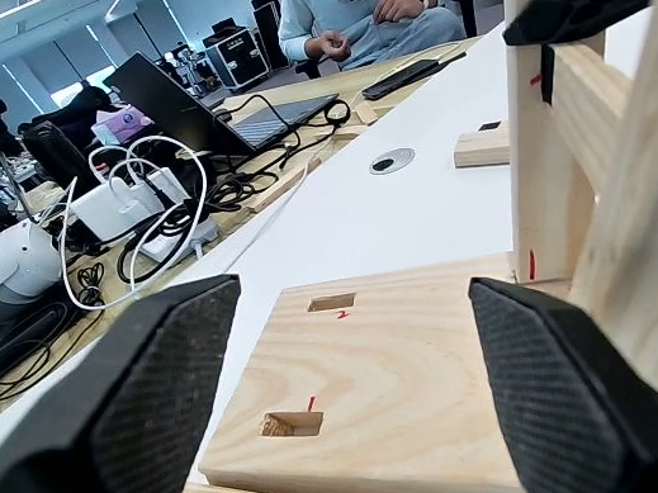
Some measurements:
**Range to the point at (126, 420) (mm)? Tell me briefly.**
58 millimetres or so.

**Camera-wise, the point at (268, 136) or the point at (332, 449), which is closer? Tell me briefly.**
The point at (332, 449), I think.

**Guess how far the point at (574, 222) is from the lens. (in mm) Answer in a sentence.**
The camera is 189 millimetres from the point at (574, 222).

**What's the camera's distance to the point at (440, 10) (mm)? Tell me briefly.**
Estimated at 1146 millimetres.

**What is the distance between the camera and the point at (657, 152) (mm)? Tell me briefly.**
Maybe 76 millimetres.

